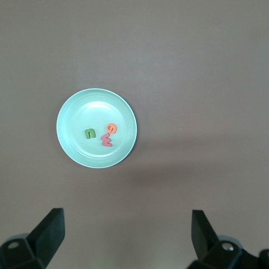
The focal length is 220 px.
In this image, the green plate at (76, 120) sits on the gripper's left.
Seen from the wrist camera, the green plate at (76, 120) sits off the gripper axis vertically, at 5 cm up.
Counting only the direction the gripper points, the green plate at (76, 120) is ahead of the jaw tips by 40 cm.
